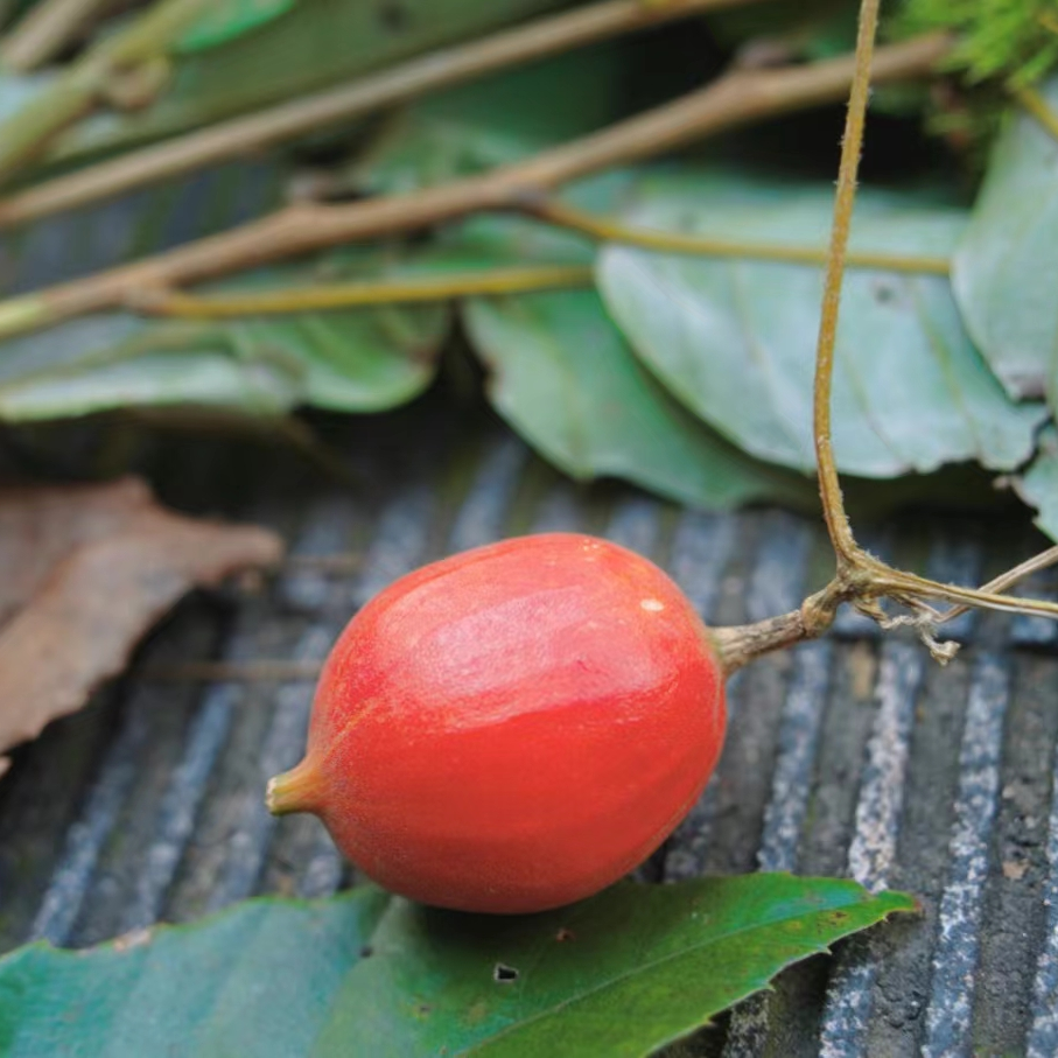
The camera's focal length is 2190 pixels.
i need the depth for the fruit stem at (779,629)
309 millimeters

i need the depth for the red fruit
291 millimeters

i need the depth for the large green leaf at (776,331)
378 millimeters

